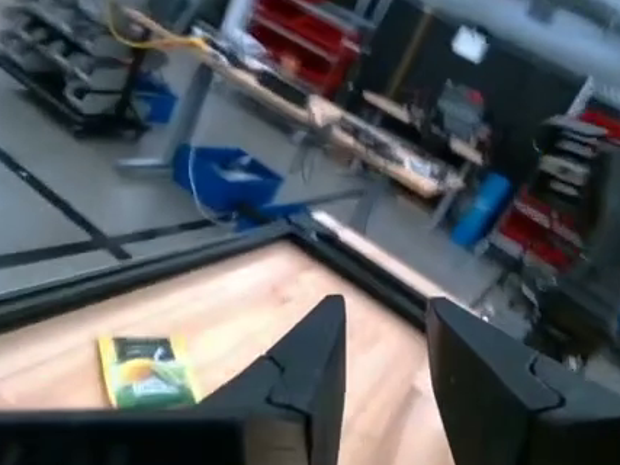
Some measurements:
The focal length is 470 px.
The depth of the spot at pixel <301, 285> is 58.0 cm.
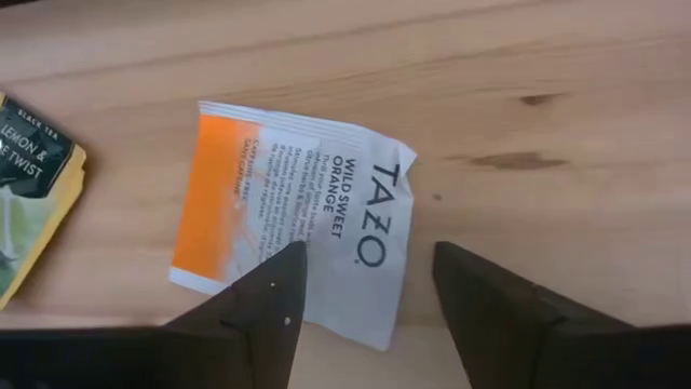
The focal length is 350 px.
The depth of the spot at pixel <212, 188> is 12.4 cm.
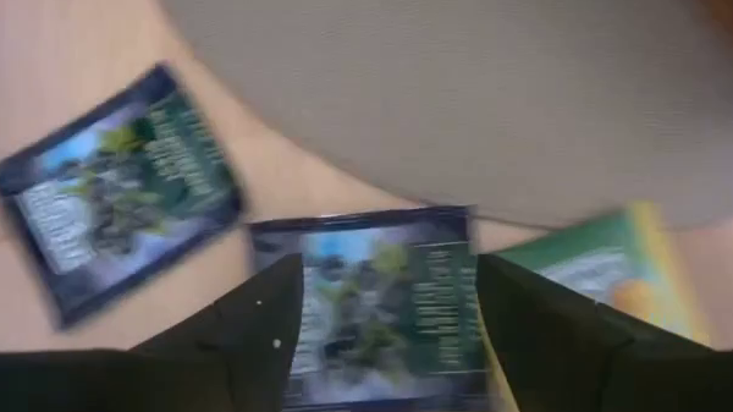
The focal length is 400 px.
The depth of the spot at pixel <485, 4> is 15.0 cm.
